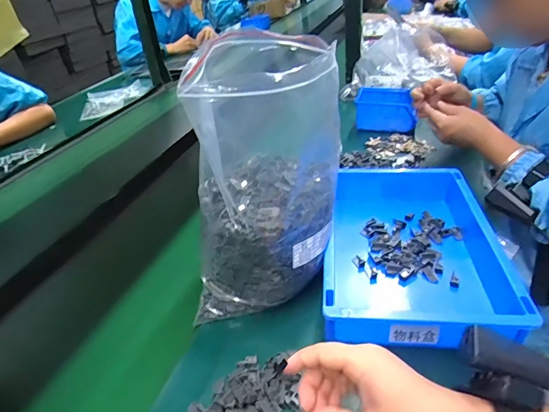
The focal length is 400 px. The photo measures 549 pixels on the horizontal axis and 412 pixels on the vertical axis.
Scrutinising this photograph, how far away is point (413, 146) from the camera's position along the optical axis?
0.857 metres

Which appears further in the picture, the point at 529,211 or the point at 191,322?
the point at 529,211

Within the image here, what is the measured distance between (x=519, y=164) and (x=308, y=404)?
524mm

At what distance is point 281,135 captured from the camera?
0.511 metres

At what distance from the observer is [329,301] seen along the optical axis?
0.426 m

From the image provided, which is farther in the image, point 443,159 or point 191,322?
point 443,159

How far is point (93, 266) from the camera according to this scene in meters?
0.642

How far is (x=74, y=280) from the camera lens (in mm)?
624

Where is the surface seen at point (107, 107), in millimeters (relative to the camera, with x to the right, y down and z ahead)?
(-549, -325, 1312)

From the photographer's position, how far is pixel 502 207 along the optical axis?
62.8cm

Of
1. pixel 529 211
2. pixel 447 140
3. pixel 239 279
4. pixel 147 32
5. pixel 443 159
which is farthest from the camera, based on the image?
pixel 147 32

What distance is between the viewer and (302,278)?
0.466 m

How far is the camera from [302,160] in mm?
517

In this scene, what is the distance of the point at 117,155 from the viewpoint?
83.2 centimetres

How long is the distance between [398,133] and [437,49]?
392 millimetres

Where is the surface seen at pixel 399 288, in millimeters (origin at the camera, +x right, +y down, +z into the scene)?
(158, 104, 506)

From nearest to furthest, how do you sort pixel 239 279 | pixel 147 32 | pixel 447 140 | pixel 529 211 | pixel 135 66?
pixel 239 279 < pixel 529 211 < pixel 447 140 < pixel 147 32 < pixel 135 66

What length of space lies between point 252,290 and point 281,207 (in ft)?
0.344

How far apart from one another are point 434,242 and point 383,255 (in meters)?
0.083

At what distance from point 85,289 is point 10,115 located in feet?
2.673

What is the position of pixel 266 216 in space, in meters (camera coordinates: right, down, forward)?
(-0.008, 0.011, 0.424)

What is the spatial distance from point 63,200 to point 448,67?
3.290ft

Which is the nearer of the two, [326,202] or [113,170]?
[326,202]
